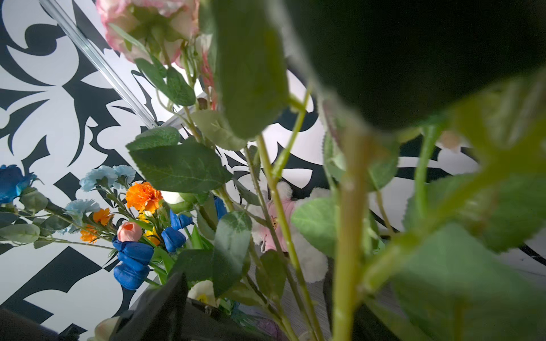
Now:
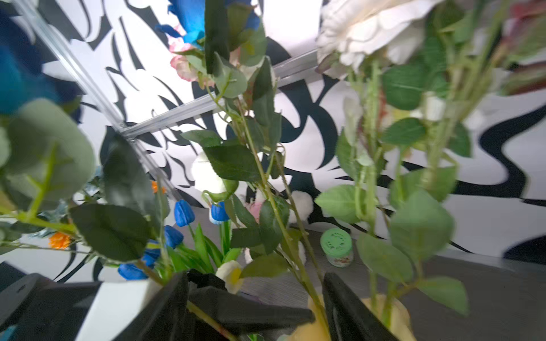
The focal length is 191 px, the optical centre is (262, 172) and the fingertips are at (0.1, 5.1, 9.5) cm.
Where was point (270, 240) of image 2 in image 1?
[225, 272]
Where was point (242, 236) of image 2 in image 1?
[190, 262]
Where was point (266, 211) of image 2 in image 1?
[223, 232]
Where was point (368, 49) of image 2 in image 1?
out of view
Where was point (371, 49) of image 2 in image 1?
out of view
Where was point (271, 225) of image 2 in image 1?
[228, 251]
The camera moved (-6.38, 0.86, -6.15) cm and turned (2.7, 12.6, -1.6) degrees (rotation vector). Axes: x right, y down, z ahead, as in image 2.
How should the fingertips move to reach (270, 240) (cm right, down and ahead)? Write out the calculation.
Same point in image 1: (225, 272)
Lens distortion: small
With the camera's turn undone = (225, 272) rotated by (-2.7, -12.6, 1.6) degrees = (174, 290)
Disparity in x = 174 − 270 = -96 px
Pixels from centre = 174 − 262 = -88 px
Depth = (focal length × move right − pixels from centre × move ahead) ÷ disparity = (191 × (-6.38) − (-88) × (-6.15)) ÷ (-96) = (-1218.58 − 541.2) ÷ (-96) = -1759.78 ÷ (-96) = 18.3 cm
Right of the camera ≈ 0.7 cm
Down from the camera ≈ 6.1 cm
Offset = (right, down, depth) − fingertips = (0.7, 6.1, 18.3) − (0.1, 5.1, 9.5) = (0.6, 1.0, 8.8) cm
If I closed now, would that point be between the fingertips? no
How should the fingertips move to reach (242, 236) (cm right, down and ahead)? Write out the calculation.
Same point in image 1: (190, 262)
Lens distortion: small
With the camera's turn undone = (190, 262) rotated by (-2.7, -12.6, 1.6) degrees = (131, 282)
Disparity in x = 131 − 242 = -111 px
Pixels from centre = 131 − 262 = -131 px
Depth = (focal length × move right − pixels from centre × move ahead) ÷ disparity = (191 × (-6.38) − (-131) × (-6.15)) ÷ (-111) = (-1218.58 − 805.65) ÷ (-111) = -2024.23 ÷ (-111) = 18.2 cm
Right of the camera ≈ -1.9 cm
Down from the camera ≈ 5.7 cm
Offset = (right, down, depth) − fingertips = (-1.9, 5.7, 18.2) − (0.1, 5.1, 9.5) = (-2.0, 0.6, 8.7) cm
If I closed now, would that point be between the fingertips? no
